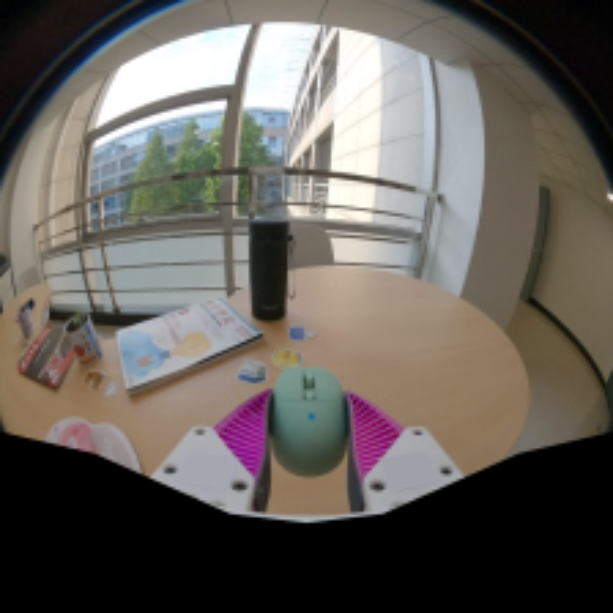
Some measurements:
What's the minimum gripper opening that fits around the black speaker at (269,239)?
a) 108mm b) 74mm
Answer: b
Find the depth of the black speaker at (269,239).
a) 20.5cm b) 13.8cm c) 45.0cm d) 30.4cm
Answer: c
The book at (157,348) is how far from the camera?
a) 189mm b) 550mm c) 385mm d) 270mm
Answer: c
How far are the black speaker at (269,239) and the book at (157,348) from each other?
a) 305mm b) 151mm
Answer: a
